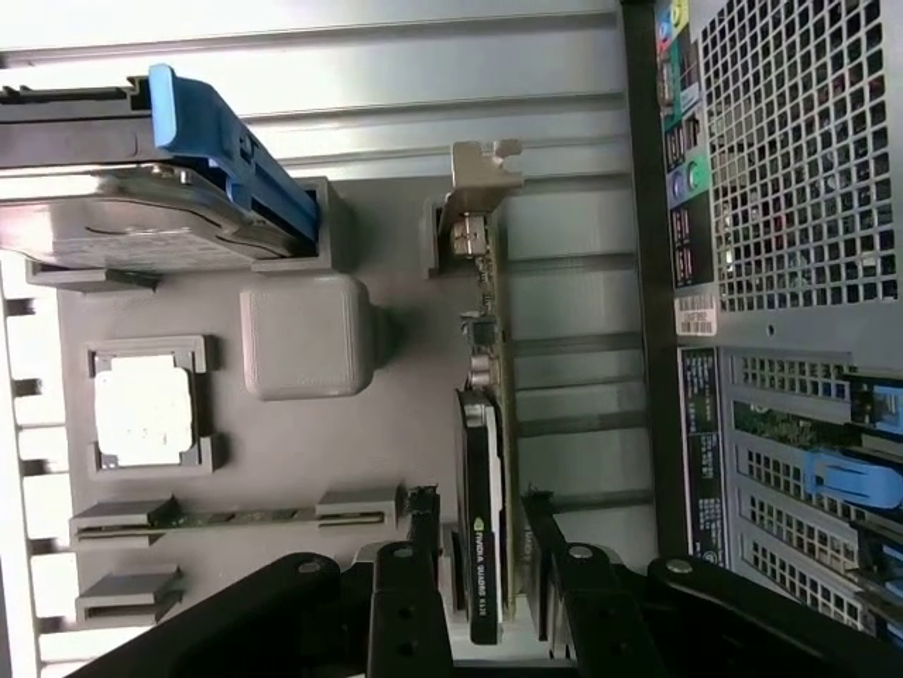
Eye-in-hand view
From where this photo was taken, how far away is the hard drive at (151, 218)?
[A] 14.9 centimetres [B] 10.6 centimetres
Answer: A
